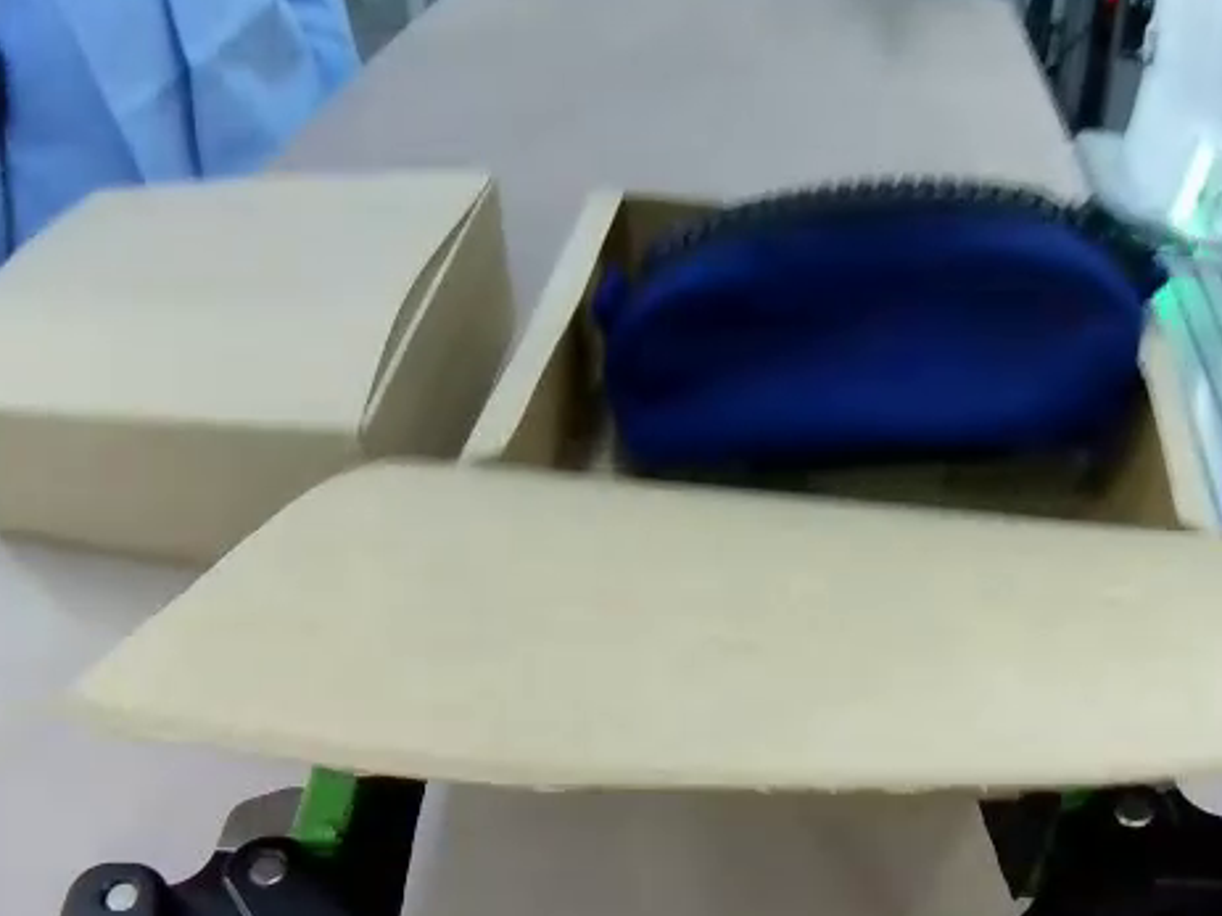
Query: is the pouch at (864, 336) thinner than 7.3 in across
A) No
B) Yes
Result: B
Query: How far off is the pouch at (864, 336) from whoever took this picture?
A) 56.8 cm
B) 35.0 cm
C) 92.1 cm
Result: B
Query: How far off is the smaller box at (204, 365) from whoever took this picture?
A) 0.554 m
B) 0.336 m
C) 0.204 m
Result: B
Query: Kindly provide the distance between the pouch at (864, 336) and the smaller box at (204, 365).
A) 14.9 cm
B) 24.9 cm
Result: B
